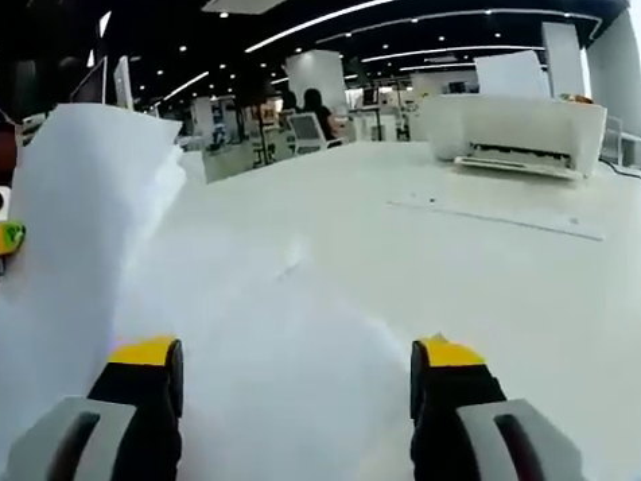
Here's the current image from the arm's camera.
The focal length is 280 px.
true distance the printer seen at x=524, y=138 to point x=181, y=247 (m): 0.65
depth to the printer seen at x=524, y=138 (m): 0.45
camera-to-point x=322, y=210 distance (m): 0.37
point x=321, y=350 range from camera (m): 0.16
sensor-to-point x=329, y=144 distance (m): 2.82
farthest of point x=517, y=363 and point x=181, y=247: point x=181, y=247
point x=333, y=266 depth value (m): 0.24
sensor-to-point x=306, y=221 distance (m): 0.35
